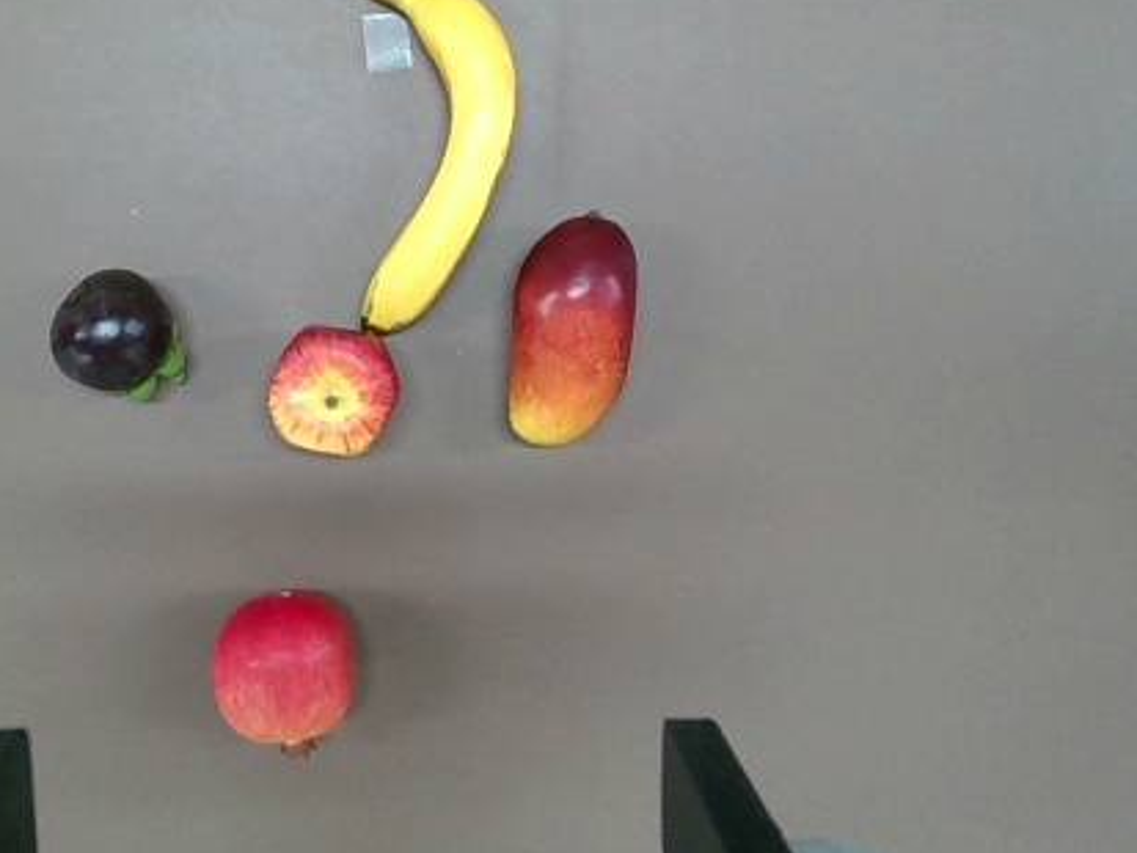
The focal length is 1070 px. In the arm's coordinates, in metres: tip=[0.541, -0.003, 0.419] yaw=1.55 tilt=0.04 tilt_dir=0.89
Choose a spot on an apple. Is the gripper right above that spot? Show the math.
Apple: at (334, 392)
Spot straight below the gripper: (380, 388)
Error right in the picture ~ -0.022 m
Error up in the picture ~ -0.001 m
Picture right, in the arm's axes = (cos(yaw), sin(yaw)) = (cos(1.55), sin(1.55)) = (0.021, 1.000)
Picture up, in the arm's axes = (-sin(yaw), cos(yaw)) = (-1.000, 0.021)
Move = error right * picture right + error up * picture up = -0.022 * (0.021, 1.000) + (-0.001) * (-1.000, 0.021) = (0.001, -0.022) m
Goal = tip + move = (0.541, -0.003) + (0.001, -0.022) = (0.542, -0.025) m
Distance to move = sqrt(0.001**2 + (-0.022)**2) = 0.022 m
Lined up (within 0.02 m)? 0.022 >= 0.02, so no
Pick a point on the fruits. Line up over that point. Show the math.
Fruits: at (284, 667)
Spot straight below the gripper: (380, 388)
Error right in the picture ~ -0.050 m
Error up in the picture ~ -0.140 m
Picture right, in the arm's axes = (cos(yaw), sin(yaw)) = (cos(1.55), sin(1.55)) = (0.021, 1.000)
Picture up, in the arm's axes = (-sin(yaw), cos(yaw)) = (-1.000, 0.021)
Move = error right * picture right + error up * picture up = -0.050 * (0.021, 1.000) + (-0.140) * (-1.000, 0.021) = (0.139, -0.053) m
Goal = tip + move = (0.541, -0.003) + (0.139, -0.053) = (0.680, -0.056) m
Distance to move = sqrt(0.139**2 + (-0.053)**2) = 0.149 m
Lined up before the move (within 0.02 m)? 0.149 >= 0.02, so no
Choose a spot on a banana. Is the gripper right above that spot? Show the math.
Banana: at (452, 158)
Spot straight below the gripper: (380, 388)
Error right in the picture ~ 0.040 m
Error up in the picture ~ 0.114 m
Picture right, in the arm's axes = (cos(yaw), sin(yaw)) = (cos(1.55), sin(1.55)) = (0.021, 1.000)
Picture up, in the arm's axes = (-sin(yaw), cos(yaw)) = (-1.000, 0.021)
Move = error right * picture right + error up * picture up = 0.040 * (0.021, 1.000) + 0.114 * (-1.000, 0.021) = (-0.113, 0.042) m
Goal = tip + move = (0.541, -0.003) + (-0.113, 0.042) = (0.428, 0.039) m
Distance to move = sqrt((-0.113)**2 + 0.042**2) = 0.121 m
Lined up (within 0.02 m)? 0.121 >= 0.02, so no
